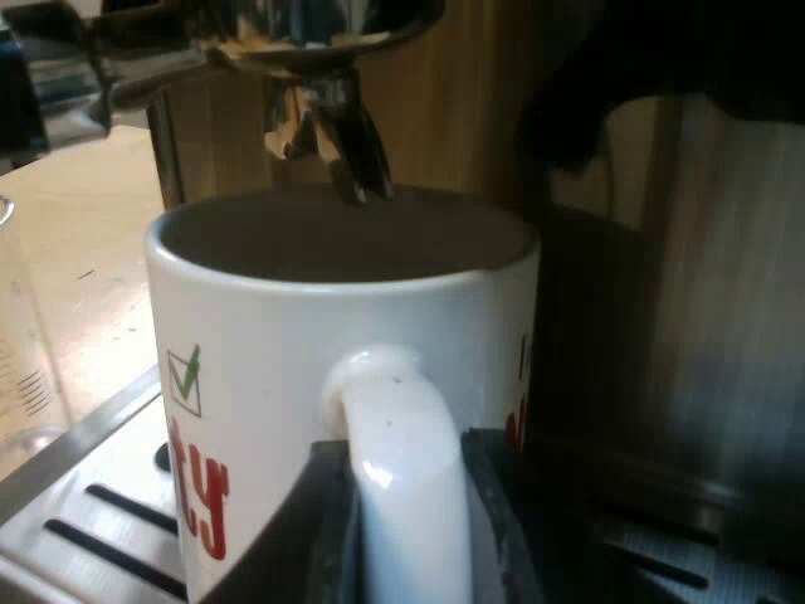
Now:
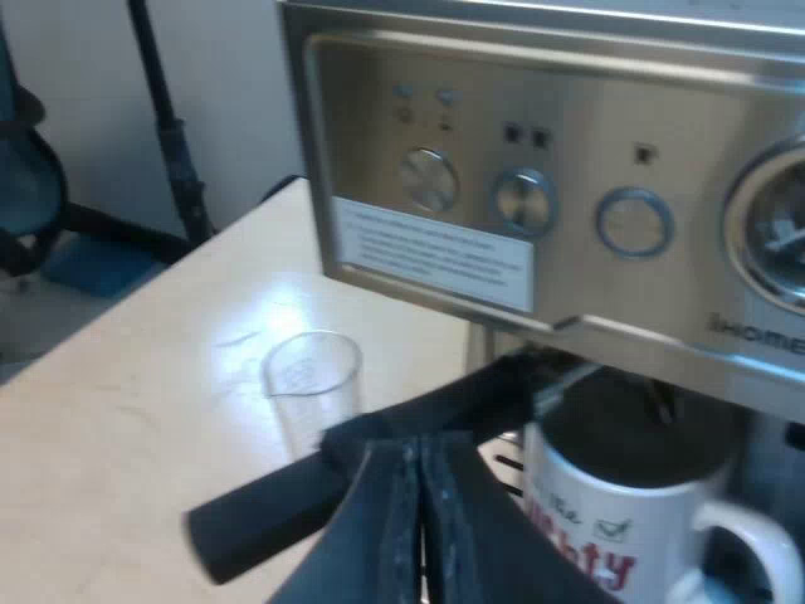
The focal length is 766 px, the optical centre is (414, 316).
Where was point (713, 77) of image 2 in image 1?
out of view
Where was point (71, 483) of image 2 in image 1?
out of view
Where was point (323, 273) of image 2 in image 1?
out of view
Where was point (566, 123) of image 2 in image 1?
out of view
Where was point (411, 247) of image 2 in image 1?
out of view
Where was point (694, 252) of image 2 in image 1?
out of view
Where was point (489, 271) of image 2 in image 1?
out of view
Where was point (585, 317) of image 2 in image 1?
out of view
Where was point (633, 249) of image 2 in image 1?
out of view
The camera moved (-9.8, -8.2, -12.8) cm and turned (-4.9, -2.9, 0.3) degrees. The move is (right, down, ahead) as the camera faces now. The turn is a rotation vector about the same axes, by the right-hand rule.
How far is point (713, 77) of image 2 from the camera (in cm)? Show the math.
Same point in image 1: out of view, so can't triangulate
Estimated depth: about 16.6 cm
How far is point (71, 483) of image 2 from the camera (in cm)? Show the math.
Same point in image 1: out of view, so can't triangulate
Estimated depth: about 49.9 cm
